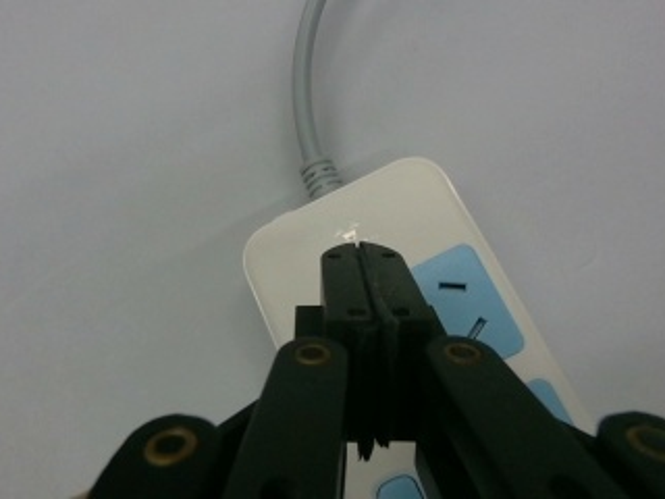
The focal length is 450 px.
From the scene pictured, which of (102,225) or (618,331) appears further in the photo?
(102,225)

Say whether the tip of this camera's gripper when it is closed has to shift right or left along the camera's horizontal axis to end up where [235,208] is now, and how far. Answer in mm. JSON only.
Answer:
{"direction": "left", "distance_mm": 46}

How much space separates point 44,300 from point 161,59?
116 mm

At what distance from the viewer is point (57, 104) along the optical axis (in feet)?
0.67

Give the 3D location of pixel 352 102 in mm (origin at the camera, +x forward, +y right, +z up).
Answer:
(185, 8, 60)

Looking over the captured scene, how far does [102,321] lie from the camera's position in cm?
17.6

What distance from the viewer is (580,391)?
15.1 cm

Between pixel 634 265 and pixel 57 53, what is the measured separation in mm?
261

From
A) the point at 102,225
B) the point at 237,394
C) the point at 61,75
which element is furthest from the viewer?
the point at 61,75

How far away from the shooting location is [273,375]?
6.5cm

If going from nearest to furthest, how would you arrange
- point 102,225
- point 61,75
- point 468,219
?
point 468,219
point 102,225
point 61,75

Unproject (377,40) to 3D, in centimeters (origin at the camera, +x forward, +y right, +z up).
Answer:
(19.1, 1.9, 8.8)

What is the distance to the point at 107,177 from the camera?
19.1 cm

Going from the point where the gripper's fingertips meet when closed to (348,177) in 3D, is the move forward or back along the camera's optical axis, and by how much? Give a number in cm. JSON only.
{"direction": "forward", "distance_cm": 6.4}

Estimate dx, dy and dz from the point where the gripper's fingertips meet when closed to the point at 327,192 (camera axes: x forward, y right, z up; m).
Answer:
(0.039, -0.009, 0.027)

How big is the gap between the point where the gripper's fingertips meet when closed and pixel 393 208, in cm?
3.6

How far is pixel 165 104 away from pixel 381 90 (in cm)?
9.4

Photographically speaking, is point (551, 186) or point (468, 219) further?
point (551, 186)

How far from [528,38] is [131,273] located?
18.6 centimetres

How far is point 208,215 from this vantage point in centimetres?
18.1

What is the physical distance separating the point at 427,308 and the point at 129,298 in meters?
0.14

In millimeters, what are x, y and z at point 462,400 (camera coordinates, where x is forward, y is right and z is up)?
(61, 17, -20)

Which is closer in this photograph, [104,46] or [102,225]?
[102,225]

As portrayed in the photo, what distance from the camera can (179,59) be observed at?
0.20m

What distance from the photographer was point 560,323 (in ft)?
0.51

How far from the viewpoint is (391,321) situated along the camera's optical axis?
0.08 meters

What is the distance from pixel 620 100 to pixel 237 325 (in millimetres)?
168
